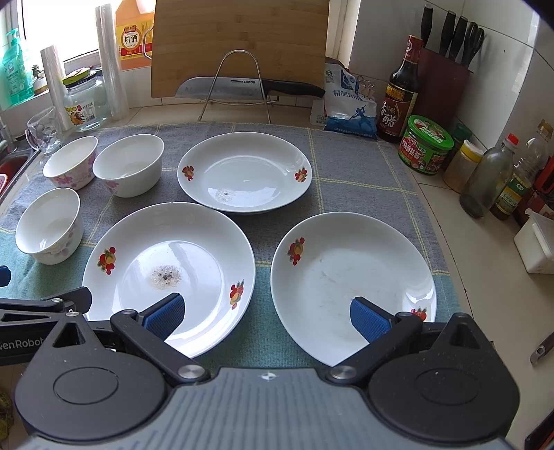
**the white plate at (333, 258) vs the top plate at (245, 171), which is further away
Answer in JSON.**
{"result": "top plate"}

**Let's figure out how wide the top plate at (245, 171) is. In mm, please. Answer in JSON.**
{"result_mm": 179}

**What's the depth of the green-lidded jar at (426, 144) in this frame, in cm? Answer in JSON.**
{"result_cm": 37.9}

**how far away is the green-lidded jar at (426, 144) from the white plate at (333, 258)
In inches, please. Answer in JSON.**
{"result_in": 11.8}

